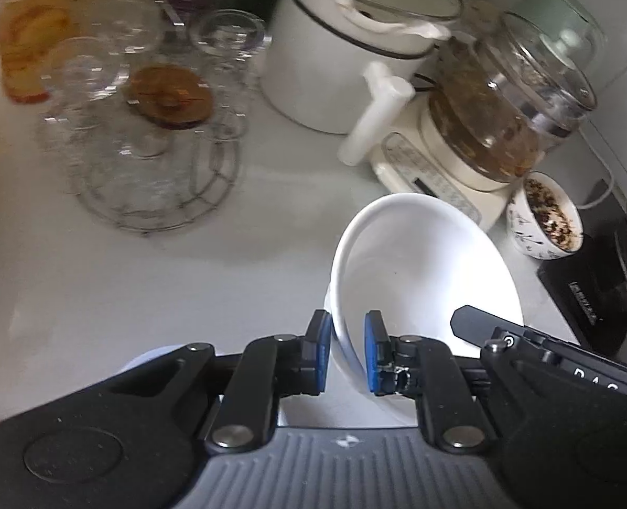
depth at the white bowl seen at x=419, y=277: 20.2 cm
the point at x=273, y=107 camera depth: 42.1 cm
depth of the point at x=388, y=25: 29.3 cm
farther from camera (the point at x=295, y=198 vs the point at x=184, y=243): The point at x=295, y=198
